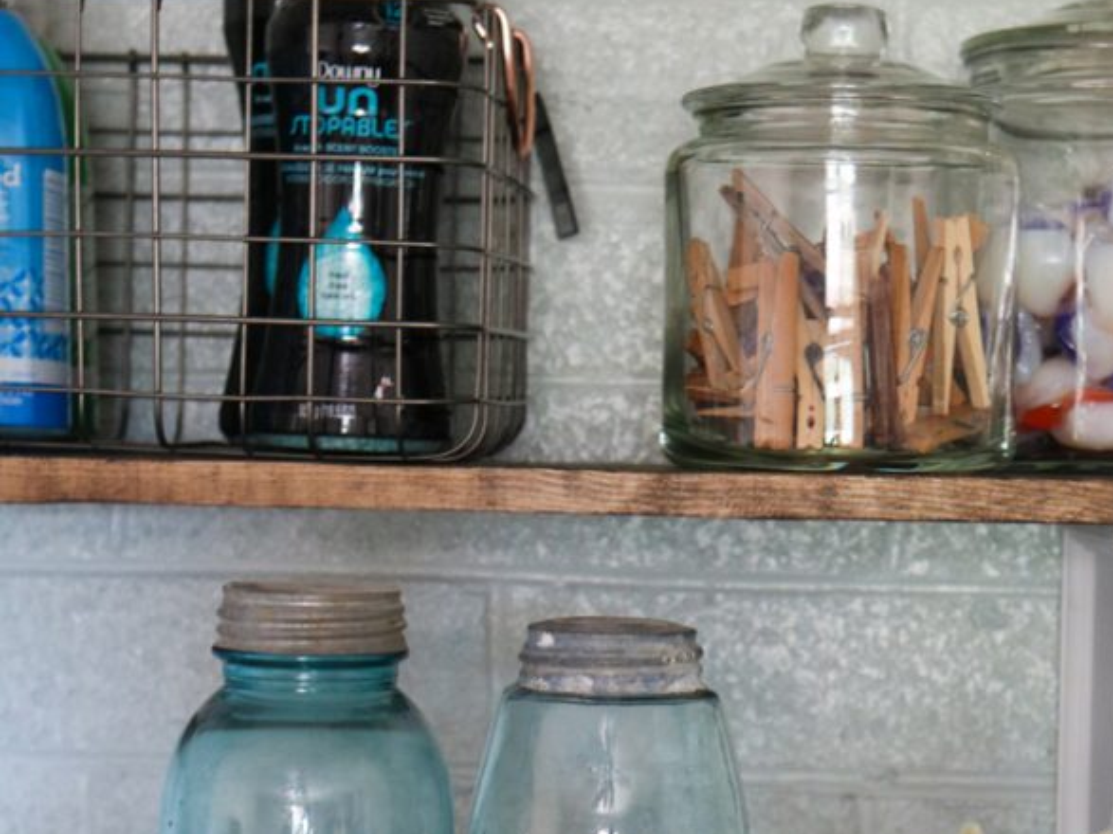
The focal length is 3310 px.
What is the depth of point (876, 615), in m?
1.467
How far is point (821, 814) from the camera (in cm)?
147.1
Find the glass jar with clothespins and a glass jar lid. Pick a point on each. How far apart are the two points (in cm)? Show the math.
Glass jar with clothespins: pixel (837, 266), depth ≈ 127.1 cm
Glass jar lid: pixel (839, 88), depth ≈ 129.1 cm
Gap in the image plane ≈ 7.1 cm
Depth gap = 129.1 − 127.1 = 2.0 cm
Total distance = √(gap in the image plane² + depth gap²) = √(7.1² + 2.0²) = 7.4 cm
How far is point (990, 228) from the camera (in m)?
1.302
